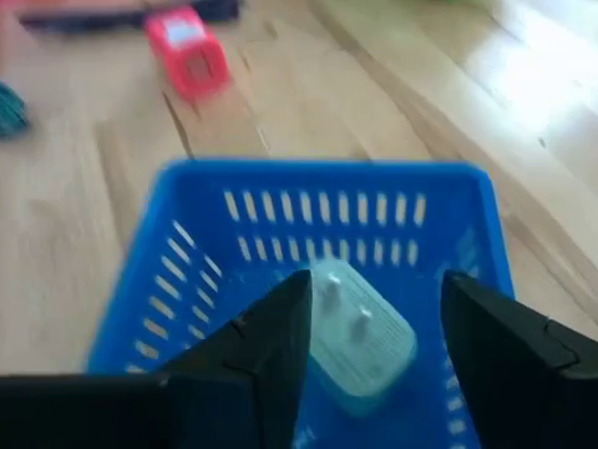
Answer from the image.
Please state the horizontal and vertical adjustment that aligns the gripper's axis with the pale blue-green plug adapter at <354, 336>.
The gripper should go 8 mm to the left and 20 mm down.

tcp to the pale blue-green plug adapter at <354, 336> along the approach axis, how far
About 7 mm, forward only.

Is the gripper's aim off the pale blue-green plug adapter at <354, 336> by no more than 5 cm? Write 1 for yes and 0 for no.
1

